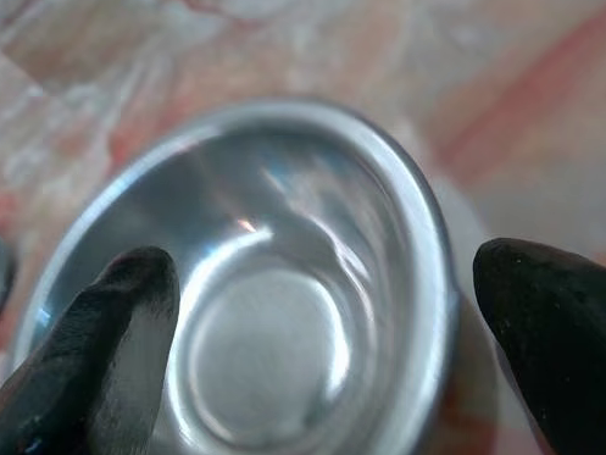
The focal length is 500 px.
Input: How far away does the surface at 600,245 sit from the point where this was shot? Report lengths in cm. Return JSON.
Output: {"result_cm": 12.3}
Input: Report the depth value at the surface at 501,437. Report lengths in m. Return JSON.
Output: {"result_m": 0.109}
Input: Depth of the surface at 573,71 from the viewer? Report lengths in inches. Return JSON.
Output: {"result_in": 6.0}
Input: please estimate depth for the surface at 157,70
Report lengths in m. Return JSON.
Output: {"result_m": 0.267}
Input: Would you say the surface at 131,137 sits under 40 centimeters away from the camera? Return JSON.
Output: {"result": true}
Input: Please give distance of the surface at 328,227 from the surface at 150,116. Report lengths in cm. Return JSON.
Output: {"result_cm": 14.6}
